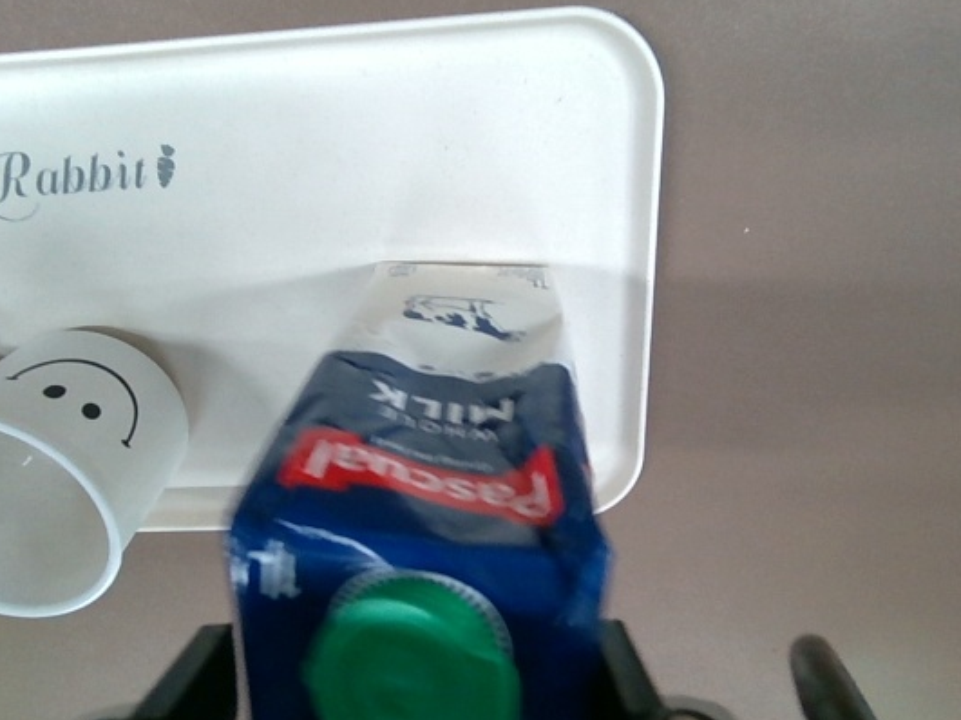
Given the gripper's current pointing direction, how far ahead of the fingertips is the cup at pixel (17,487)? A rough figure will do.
5 inches
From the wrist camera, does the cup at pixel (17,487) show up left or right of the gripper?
left
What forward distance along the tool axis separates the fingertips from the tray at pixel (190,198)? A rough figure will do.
5 inches
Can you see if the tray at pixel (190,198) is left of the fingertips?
yep
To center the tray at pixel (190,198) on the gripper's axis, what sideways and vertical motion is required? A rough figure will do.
left by 4 inches, up by 5 inches
